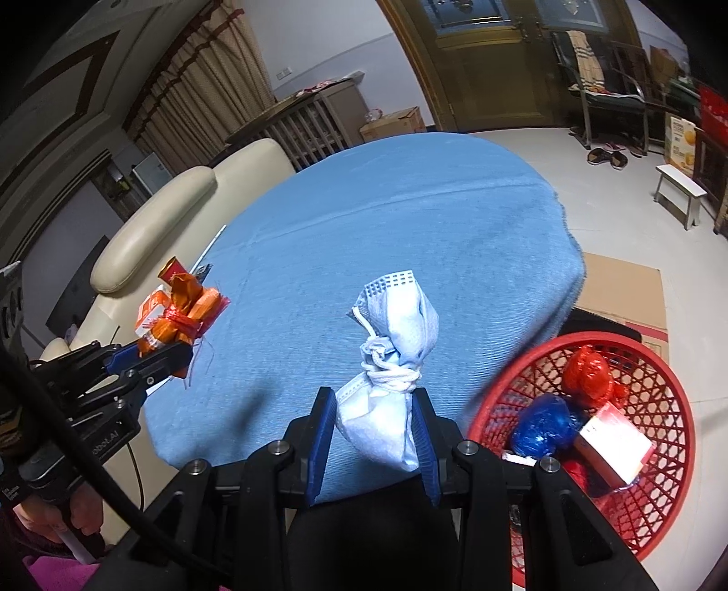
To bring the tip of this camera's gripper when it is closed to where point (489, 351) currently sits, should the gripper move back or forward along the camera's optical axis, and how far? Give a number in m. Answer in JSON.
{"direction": "forward", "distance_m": 0.068}

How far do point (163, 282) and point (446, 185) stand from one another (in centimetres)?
75.4

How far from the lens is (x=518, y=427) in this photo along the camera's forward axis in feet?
0.787

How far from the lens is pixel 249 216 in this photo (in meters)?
0.699

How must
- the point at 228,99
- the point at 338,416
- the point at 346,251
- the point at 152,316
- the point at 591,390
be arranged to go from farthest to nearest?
1. the point at 228,99
2. the point at 152,316
3. the point at 346,251
4. the point at 591,390
5. the point at 338,416

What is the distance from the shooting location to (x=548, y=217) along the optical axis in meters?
0.255

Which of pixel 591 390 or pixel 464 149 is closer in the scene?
pixel 591 390

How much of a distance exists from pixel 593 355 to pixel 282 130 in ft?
8.086

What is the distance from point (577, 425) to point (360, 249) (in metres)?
0.327

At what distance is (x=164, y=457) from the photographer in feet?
0.911

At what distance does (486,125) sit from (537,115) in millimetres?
513

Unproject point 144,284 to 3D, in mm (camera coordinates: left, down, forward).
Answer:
(621, -102, 589)

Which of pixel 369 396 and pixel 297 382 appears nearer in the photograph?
pixel 369 396

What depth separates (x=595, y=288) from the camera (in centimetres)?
34.7

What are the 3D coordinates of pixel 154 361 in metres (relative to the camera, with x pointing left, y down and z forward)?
(0.128, 0.024, 0.131)

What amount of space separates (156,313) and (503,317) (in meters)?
0.571

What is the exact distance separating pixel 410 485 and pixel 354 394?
153 mm

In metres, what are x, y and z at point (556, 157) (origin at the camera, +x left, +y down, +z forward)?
(-1.257, -1.095, 1.318)

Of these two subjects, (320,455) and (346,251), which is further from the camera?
(346,251)

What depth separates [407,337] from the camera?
0.360 ft

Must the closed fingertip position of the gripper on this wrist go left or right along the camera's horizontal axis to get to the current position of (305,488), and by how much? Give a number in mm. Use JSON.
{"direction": "left", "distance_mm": 18}

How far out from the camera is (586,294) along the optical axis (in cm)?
35.2

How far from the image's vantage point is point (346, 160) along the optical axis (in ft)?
2.110

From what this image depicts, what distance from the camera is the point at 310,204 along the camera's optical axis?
53.4 centimetres

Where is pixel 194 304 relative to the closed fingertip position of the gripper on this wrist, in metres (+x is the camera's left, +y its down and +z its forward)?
(0.114, -0.047, 0.028)

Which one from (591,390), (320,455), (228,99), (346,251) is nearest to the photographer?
(320,455)

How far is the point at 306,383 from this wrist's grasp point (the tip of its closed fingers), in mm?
142
